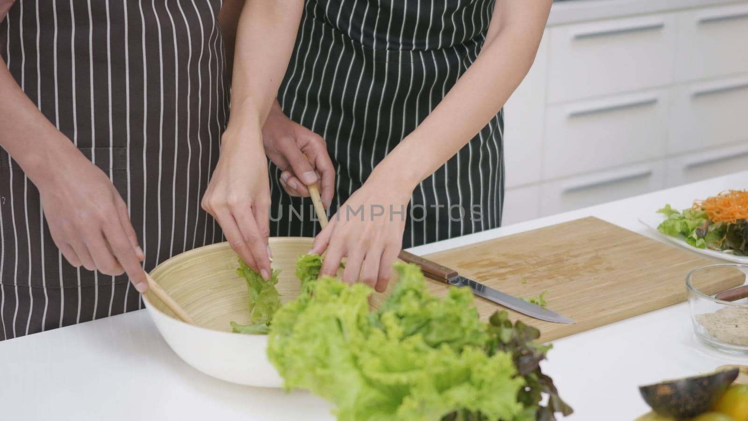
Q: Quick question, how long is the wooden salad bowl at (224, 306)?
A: roughly 0.26 m
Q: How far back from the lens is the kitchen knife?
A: roughly 1.34 m
